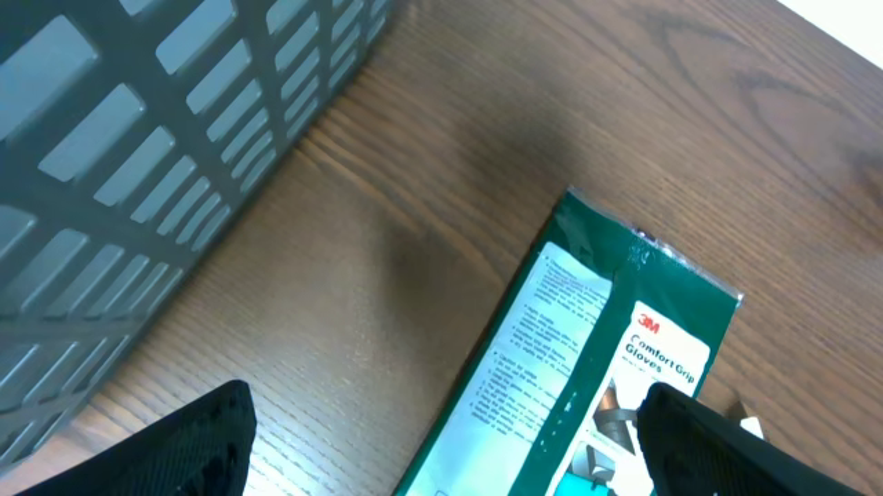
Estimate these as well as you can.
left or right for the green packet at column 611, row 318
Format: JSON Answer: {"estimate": "right"}
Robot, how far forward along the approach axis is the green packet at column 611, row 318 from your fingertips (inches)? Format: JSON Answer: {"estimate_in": 6.4}
